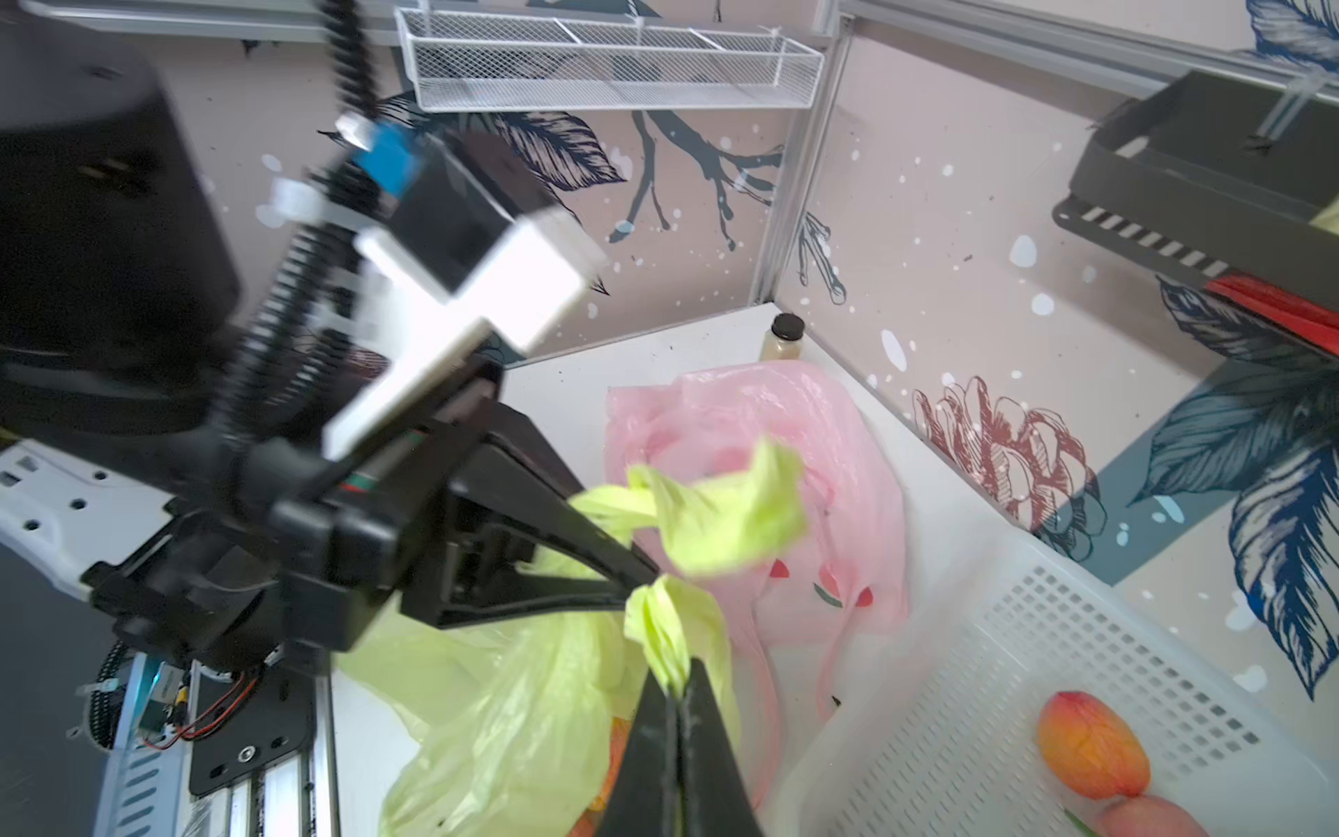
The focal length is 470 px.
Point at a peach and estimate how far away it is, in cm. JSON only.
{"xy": [1095, 757], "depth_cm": 35.7}
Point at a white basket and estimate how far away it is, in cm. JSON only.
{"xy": [481, 62], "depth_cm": 45.0}
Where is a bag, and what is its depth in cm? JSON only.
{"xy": [685, 428], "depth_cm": 61.0}
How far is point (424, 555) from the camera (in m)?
0.149
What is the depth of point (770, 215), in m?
0.810
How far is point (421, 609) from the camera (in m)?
0.160
